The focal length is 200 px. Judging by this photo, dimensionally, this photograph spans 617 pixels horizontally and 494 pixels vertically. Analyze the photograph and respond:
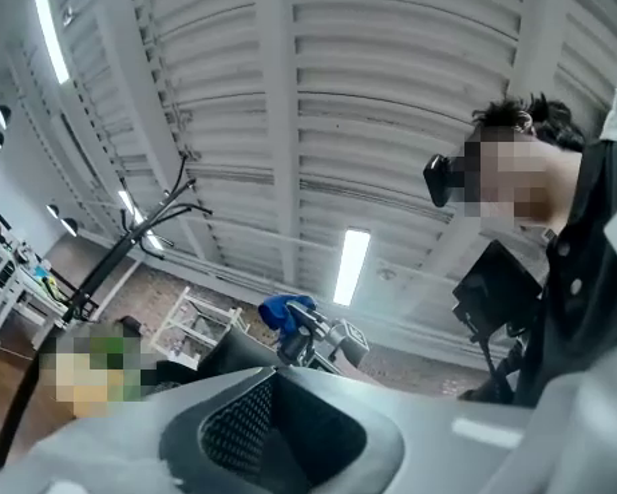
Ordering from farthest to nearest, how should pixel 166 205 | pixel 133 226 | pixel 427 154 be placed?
pixel 427 154, pixel 166 205, pixel 133 226

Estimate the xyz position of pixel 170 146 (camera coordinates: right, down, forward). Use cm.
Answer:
(-163.1, -128.8, 200.8)

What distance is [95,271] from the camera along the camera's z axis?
1.411 feet

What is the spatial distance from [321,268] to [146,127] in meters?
2.85

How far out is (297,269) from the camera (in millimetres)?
3011

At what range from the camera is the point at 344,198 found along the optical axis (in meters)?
2.09

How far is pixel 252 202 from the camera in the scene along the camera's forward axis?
2478 millimetres

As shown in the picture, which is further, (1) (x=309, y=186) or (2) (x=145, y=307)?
(2) (x=145, y=307)

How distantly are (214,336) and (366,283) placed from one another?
2414 millimetres

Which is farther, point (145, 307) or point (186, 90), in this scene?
point (145, 307)

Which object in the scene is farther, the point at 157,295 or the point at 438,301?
the point at 157,295

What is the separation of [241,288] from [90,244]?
192.40 inches

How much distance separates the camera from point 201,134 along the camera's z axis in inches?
75.99

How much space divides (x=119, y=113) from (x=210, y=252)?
261.3 centimetres

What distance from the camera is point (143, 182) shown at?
2.66 m

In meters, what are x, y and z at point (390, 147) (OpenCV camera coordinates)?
(0.695, -0.824, 1.610)

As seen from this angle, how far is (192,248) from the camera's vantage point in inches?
135.38

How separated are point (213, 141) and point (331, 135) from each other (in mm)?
1282

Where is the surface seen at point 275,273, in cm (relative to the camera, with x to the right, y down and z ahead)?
(-56.8, 46.1, 341.7)

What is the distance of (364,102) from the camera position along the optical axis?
55.77 inches

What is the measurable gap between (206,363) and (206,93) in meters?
2.29

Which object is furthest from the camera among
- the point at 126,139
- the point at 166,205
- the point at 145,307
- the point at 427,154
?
the point at 145,307

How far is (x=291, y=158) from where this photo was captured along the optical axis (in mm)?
1727
